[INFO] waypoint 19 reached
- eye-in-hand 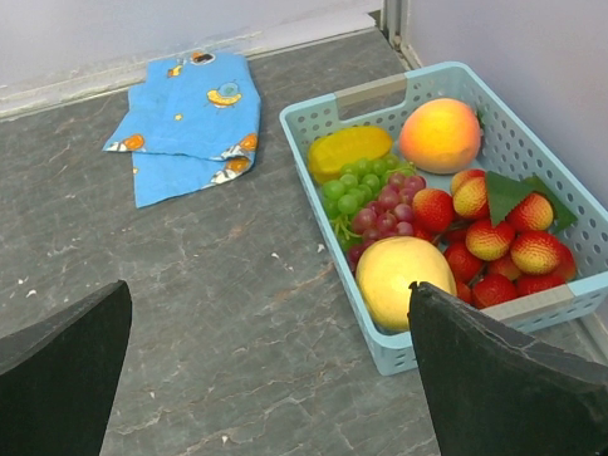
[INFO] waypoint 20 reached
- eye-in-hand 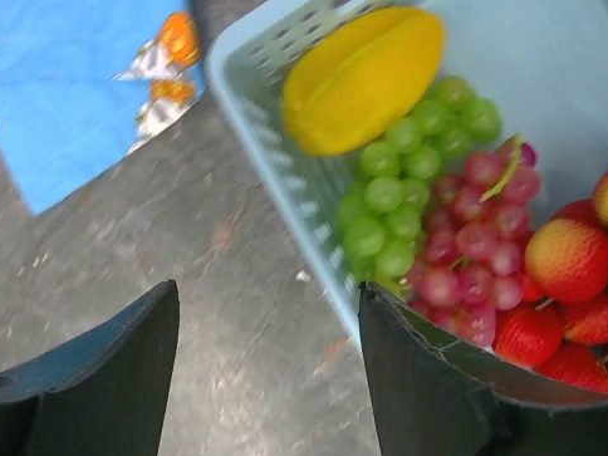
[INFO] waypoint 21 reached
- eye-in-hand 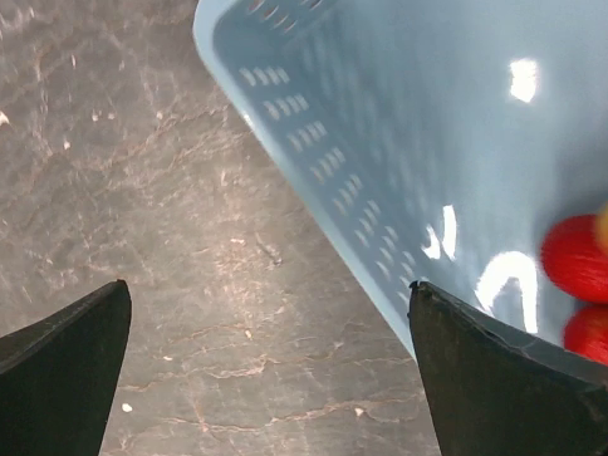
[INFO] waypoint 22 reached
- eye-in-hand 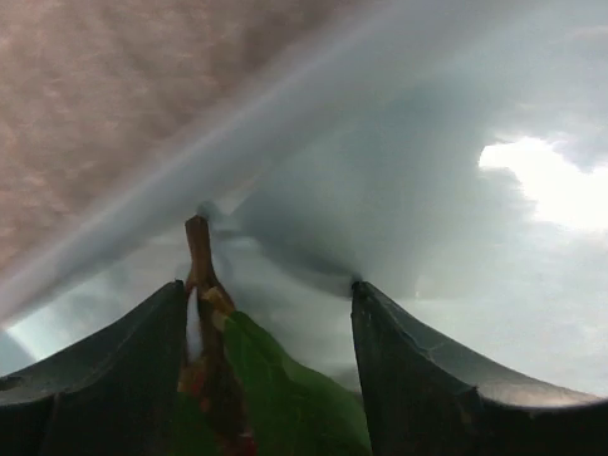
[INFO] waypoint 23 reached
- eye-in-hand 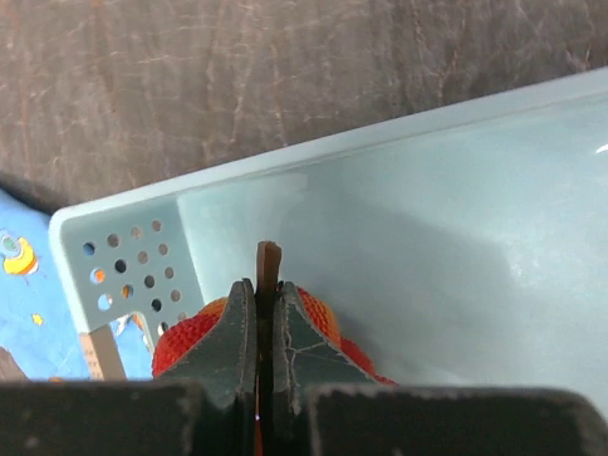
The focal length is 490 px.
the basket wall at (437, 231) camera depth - 0.227 m
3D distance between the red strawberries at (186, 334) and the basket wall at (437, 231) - 0.124 m
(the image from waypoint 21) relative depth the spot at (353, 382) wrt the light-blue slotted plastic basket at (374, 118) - 0.043 m
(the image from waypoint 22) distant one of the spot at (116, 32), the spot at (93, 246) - The spot at (93, 246)
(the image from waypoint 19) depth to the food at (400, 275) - 0.364 m
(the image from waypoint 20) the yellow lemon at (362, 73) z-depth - 0.245 m
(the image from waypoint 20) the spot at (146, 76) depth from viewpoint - 0.299 m
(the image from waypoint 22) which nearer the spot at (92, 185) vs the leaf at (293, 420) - The leaf at (293, 420)
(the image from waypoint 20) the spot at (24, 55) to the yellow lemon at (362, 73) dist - 0.228 m
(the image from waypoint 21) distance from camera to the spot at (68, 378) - 0.101 m
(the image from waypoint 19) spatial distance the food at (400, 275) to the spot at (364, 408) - 0.118 m
